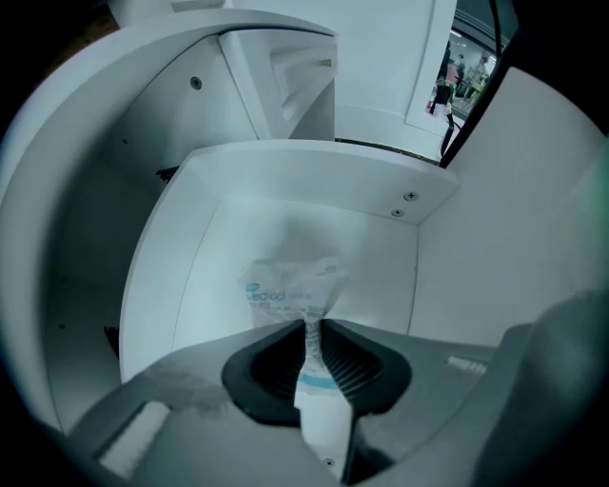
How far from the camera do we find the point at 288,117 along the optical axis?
180 millimetres

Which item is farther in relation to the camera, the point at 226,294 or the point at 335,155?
the point at 226,294

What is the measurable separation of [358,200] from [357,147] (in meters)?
0.058

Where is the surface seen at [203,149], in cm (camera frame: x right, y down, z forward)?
(-12.8, -11.7, 13.2)

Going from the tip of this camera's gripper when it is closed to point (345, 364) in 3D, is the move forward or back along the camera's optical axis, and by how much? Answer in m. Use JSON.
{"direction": "back", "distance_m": 0.037}

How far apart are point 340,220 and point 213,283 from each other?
181 millimetres

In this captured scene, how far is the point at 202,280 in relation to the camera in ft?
0.551

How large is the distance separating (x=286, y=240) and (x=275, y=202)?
5.6cm

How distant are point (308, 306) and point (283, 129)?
237 mm

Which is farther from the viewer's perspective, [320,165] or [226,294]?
[226,294]

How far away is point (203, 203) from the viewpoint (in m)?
0.173

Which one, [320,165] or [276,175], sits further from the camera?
[276,175]

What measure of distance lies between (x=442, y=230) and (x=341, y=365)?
148 mm

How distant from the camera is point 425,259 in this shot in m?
0.132

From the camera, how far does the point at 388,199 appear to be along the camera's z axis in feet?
0.436

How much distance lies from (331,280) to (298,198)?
11.0 centimetres

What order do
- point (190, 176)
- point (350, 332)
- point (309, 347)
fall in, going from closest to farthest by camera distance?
1. point (350, 332)
2. point (309, 347)
3. point (190, 176)

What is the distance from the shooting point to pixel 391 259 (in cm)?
15.0

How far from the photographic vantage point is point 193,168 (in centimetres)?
14.0

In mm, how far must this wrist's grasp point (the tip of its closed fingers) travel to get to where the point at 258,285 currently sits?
57

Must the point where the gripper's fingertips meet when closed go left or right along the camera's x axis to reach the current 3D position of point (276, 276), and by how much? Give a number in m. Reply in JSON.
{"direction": "left", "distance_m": 0.036}

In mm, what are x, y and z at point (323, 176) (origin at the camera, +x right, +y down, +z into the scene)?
(14, -67, 131)

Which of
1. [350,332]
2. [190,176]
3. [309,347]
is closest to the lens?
[350,332]

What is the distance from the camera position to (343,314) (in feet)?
0.466

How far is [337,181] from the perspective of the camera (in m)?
0.132

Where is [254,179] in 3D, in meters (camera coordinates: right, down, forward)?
(-0.063, -0.078, 0.154)

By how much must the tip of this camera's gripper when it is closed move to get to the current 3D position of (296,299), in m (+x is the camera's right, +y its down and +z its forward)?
(-0.018, -0.009, 0.005)
